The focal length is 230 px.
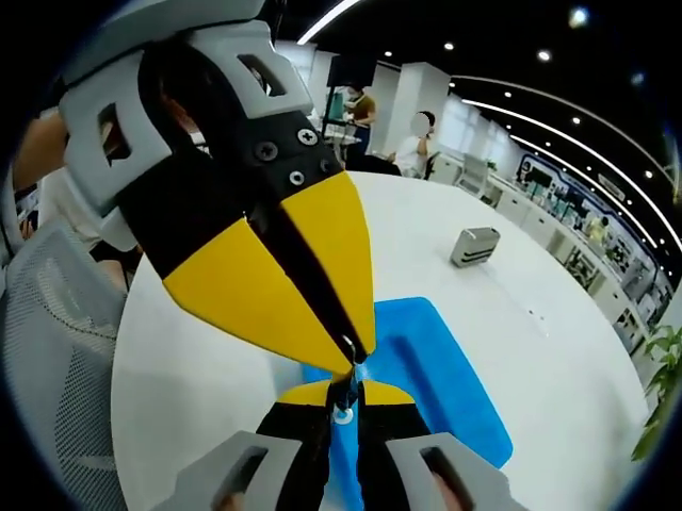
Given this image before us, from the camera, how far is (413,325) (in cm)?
20.2

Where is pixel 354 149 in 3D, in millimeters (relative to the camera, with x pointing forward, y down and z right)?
(2136, -1278, 106)

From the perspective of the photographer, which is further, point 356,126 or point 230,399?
point 356,126

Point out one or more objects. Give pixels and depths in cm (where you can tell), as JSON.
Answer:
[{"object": "tweezers", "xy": [343, 407]}, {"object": "container", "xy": [448, 373], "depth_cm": 15.7}]

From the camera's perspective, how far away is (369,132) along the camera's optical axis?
2127 millimetres

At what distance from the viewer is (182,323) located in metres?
0.185

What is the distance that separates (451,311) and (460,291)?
57 millimetres

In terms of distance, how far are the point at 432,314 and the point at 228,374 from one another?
0.612 ft

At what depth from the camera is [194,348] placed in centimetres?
16.8

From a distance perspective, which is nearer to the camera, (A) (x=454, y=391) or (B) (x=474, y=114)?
(A) (x=454, y=391)

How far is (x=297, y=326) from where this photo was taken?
0.047m

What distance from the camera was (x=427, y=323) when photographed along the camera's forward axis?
18.7 cm

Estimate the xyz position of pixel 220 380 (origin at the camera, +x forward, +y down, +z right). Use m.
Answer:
(0.154, 0.094, -0.106)

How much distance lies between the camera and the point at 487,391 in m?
0.180

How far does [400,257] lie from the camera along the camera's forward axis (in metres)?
0.350

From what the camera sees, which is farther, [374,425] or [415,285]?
[415,285]

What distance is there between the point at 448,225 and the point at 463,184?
2.468 metres

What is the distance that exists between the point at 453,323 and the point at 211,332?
27.6 centimetres
